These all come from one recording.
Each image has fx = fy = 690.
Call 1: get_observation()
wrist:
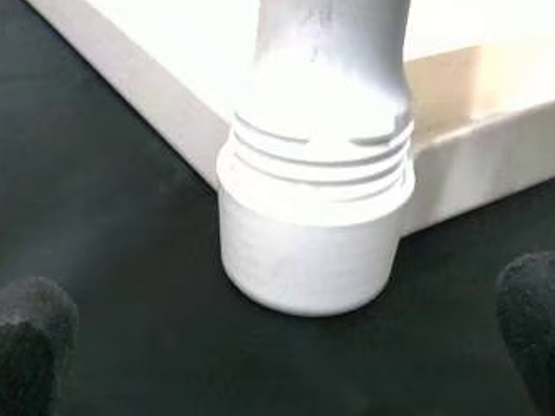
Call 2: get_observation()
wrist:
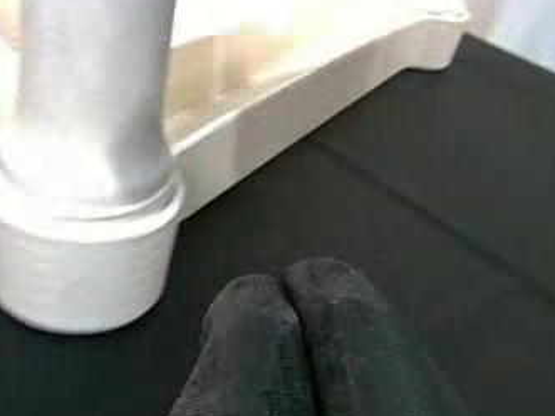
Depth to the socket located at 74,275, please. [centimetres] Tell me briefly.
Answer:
17 cm or so.
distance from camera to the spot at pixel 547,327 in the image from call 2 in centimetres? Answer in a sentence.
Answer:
I'd say 25 cm.
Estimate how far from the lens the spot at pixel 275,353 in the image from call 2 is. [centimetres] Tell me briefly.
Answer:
Roughly 7 cm.
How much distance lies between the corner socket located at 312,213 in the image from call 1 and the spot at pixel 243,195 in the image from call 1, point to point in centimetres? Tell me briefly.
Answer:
Roughly 2 cm in a straight line.
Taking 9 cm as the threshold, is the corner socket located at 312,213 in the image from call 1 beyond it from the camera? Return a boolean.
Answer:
True
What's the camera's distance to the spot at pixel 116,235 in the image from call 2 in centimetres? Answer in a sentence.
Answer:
It's roughly 17 cm from the lens.
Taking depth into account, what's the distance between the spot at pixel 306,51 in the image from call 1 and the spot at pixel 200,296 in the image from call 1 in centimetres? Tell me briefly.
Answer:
Close to 8 cm.
